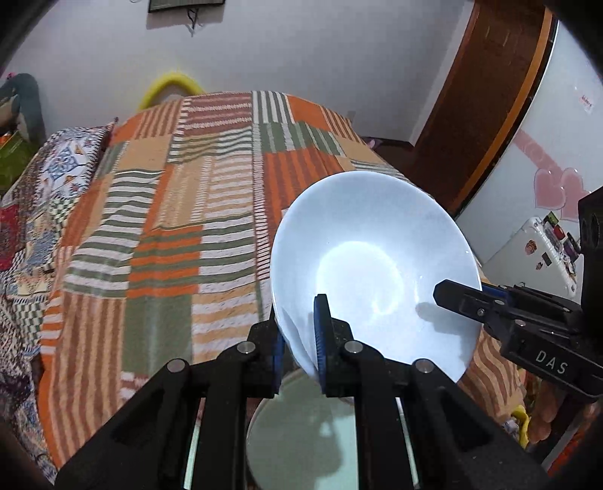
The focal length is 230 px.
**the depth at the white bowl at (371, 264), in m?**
0.159 m

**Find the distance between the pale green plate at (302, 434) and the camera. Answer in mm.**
171 mm

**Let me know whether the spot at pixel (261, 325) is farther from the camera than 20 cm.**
no

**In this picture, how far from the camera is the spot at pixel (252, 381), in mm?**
65 mm

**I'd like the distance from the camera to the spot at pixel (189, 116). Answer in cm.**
48.7 cm

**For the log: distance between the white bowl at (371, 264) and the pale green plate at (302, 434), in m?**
0.180 m

